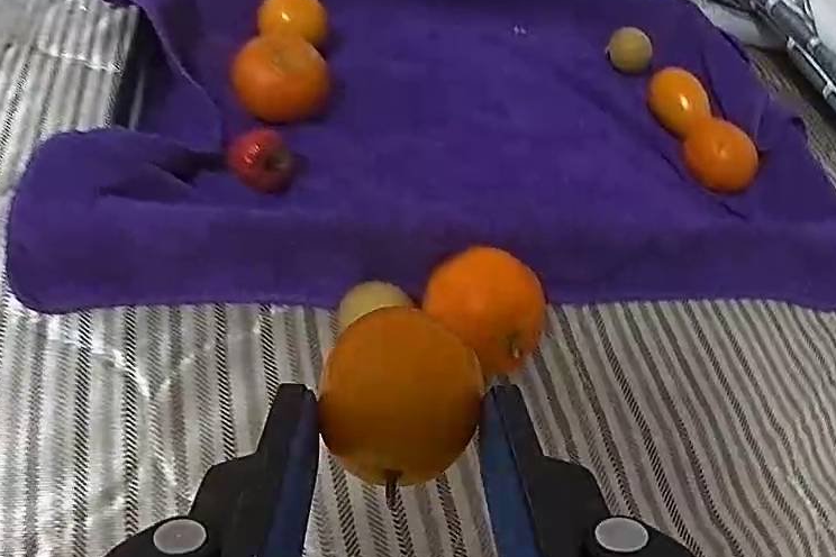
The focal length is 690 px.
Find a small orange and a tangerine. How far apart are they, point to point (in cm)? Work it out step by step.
Small orange: at (293, 15), depth: about 30.7 cm
Tangerine: at (679, 99), depth: about 33.3 cm
Offset across the image: about 19.6 cm
Depth offset = 33.3 - 30.7 = 2.6 cm
Straight-line distance = sqrt(offset across the image^2 + depth offset^2) = sqrt(19.6^2 + 2.6^2) = 19.8 cm
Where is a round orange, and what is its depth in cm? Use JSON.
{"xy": [400, 396], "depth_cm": 11.3}
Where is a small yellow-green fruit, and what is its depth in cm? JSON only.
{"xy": [628, 48], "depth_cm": 36.6}
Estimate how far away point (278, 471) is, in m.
0.092
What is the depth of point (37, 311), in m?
0.212
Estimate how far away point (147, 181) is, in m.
0.216
